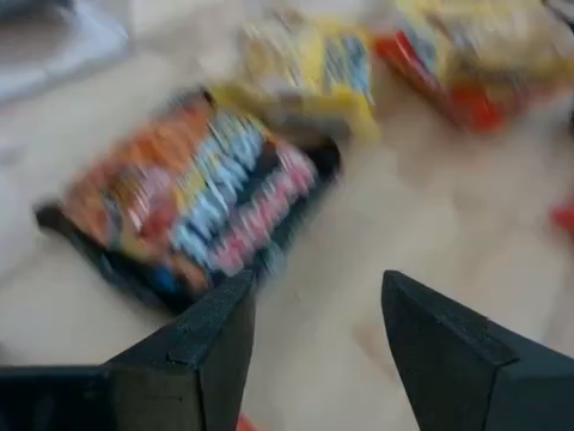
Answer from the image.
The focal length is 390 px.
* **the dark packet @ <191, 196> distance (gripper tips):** 11.0 centimetres.
